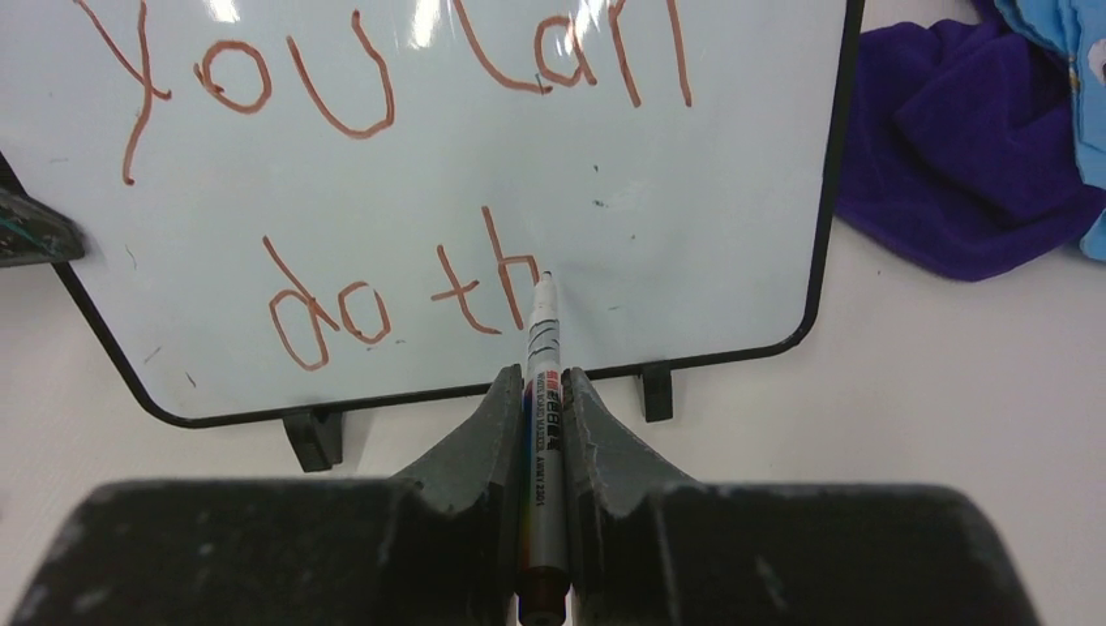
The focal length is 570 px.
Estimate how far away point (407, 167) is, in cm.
20.1
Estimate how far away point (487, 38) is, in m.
0.18
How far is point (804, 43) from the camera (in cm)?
18.0
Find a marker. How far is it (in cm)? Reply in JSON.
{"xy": [543, 581], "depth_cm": 8.6}
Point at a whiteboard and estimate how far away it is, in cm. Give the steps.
Position in the image: (309, 150)
Opposite edges: (60, 212), (828, 212)
Size in the image = 828 − 60 = 768 px
Actual size ≈ 28.6 cm
Depth = focal length × actual size ÷ size in the image = 570 × 28.6 ÷ 768 = 21.2 cm
